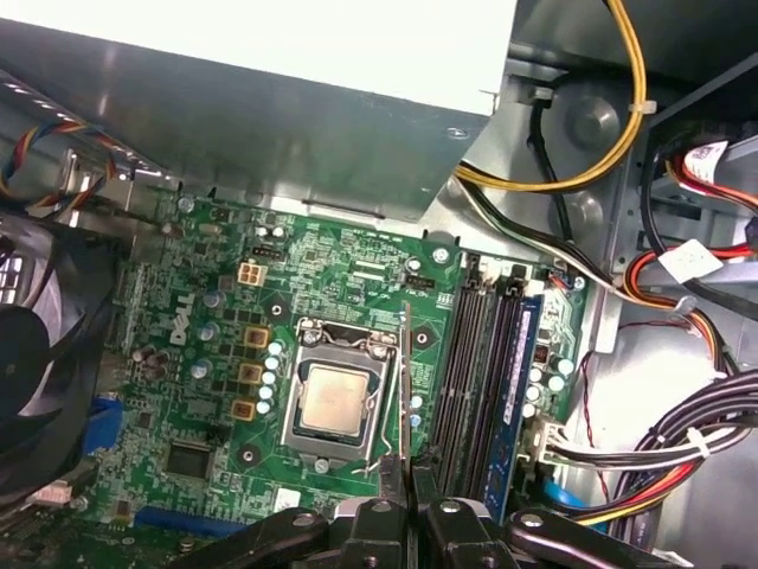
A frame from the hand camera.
- What does the processor chip @ (x=333, y=400) measure across? Give it in centimetres. Leave out the unit.
= 3.0
- Depth reading at the processor chip @ (x=333, y=400)? Give it in centimetres. Leave out the unit.
= 23.2
- camera to the fan @ (x=56, y=267) distance pls
Give it in centimetres. Leave out the unit.
= 16.3
